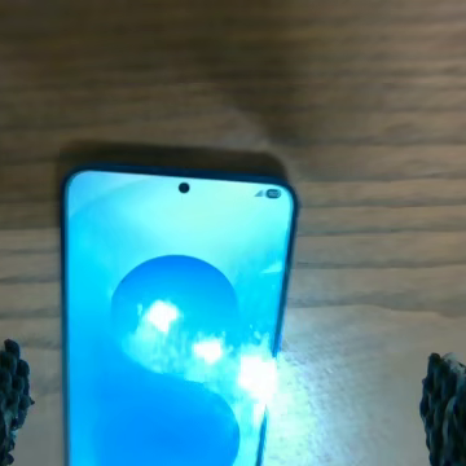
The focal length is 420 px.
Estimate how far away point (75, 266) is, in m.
0.135
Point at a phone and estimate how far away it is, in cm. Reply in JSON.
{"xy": [177, 234], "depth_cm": 13.6}
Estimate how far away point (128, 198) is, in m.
0.131
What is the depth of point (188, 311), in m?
0.143
